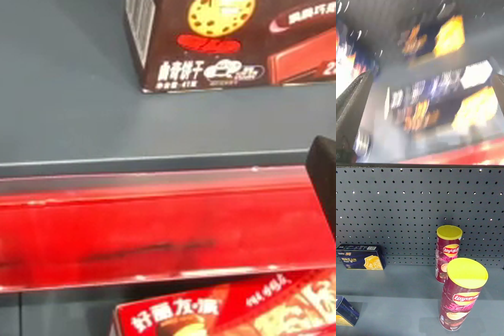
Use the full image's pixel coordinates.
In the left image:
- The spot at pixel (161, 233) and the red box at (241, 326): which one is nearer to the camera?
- The spot at pixel (161, 233).
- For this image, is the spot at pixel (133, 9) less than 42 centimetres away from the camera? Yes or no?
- Yes.
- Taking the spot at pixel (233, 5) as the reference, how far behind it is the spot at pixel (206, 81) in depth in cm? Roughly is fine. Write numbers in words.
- Three centimetres.
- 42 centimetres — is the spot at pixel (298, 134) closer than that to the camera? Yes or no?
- Yes.
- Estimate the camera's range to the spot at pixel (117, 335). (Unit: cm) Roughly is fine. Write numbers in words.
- Forty-four centimetres.
